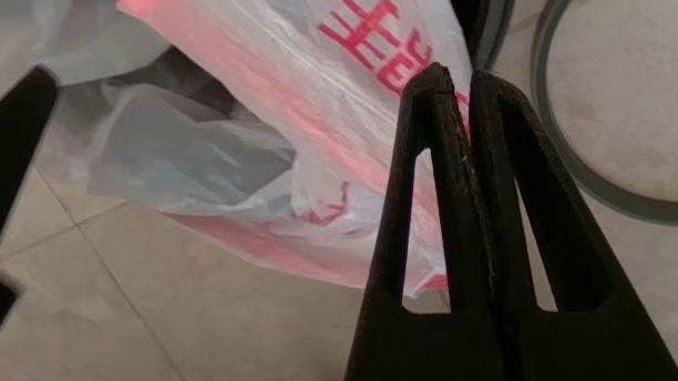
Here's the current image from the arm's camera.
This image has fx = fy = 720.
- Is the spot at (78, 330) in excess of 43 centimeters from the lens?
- yes
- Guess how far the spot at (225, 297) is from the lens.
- Looking through the camera, the spot at (225, 297) is about 74.0 centimeters away.
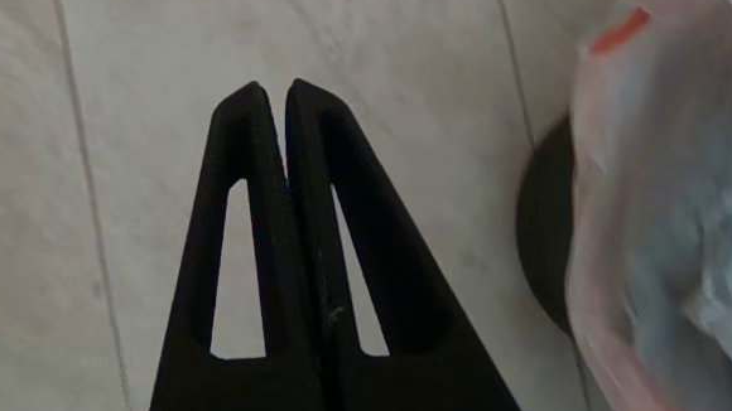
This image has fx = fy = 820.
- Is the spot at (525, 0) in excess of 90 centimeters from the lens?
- no
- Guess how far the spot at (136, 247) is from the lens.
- Looking through the camera, the spot at (136, 247) is about 54.0 centimeters away.
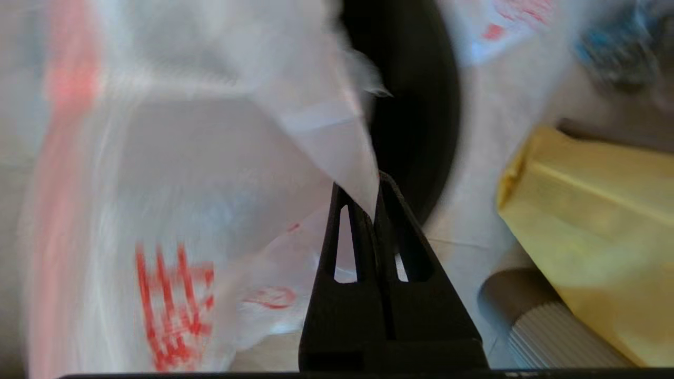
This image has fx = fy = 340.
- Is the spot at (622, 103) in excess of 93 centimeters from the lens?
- no
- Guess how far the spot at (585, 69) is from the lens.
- Looking through the camera, the spot at (585, 69) is about 49.9 centimeters away.
